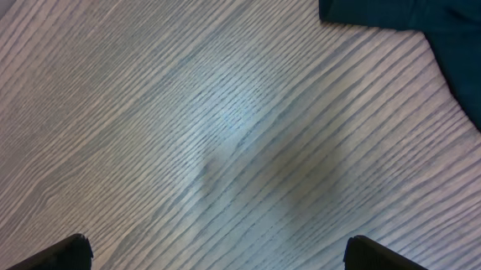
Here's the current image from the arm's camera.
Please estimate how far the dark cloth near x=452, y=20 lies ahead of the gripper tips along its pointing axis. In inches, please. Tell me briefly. About 6.3 inches along the axis.
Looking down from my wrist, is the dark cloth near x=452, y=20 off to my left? No.
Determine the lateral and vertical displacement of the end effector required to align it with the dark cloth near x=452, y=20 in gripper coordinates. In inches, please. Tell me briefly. You'd move 7.1 inches to the right and 3.0 inches up.
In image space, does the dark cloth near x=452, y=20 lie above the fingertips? Yes.
